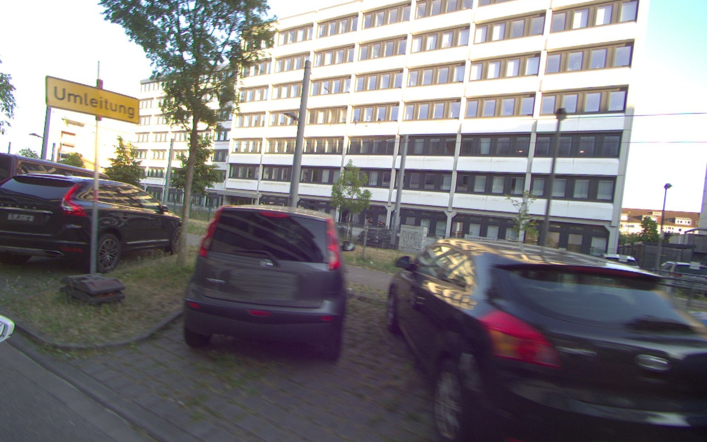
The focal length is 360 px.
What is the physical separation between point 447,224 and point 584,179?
1082 cm

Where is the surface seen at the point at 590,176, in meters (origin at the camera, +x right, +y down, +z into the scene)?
(17.59, -3.91, 27.13)

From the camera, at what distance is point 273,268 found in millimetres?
3407

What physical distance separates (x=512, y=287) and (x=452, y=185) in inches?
1223

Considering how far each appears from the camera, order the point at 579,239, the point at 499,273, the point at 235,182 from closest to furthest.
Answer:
the point at 499,273 → the point at 579,239 → the point at 235,182

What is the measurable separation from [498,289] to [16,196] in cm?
736

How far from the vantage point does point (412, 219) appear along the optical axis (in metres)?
41.0

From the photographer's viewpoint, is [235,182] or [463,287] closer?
[463,287]

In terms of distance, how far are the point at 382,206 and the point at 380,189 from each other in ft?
5.60

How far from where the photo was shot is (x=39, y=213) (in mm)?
5863

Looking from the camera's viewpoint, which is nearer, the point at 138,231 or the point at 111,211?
the point at 111,211

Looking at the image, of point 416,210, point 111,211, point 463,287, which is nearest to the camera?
point 463,287

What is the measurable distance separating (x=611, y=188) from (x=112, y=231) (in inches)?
1213

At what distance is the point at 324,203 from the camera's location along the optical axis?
40.2 m

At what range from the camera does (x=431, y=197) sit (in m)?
33.0

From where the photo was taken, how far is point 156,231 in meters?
8.34

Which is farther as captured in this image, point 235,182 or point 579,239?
point 235,182

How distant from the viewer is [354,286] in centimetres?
768

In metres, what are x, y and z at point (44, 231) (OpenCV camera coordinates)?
(-5.00, 0.02, 5.85)

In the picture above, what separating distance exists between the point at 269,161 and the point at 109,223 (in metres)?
38.3

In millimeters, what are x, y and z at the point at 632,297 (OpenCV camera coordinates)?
(1816, 418, 2376)

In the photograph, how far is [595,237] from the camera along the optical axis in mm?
27036

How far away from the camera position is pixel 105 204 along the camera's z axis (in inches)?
263
